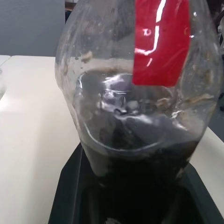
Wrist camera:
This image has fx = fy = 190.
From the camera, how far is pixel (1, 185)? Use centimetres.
17 centimetres.
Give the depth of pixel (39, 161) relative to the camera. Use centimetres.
19 centimetres.
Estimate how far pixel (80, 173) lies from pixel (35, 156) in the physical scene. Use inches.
6 inches.
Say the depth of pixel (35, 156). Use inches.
8 inches.
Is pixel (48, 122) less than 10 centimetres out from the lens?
Nope.
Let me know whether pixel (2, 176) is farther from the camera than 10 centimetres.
Yep.
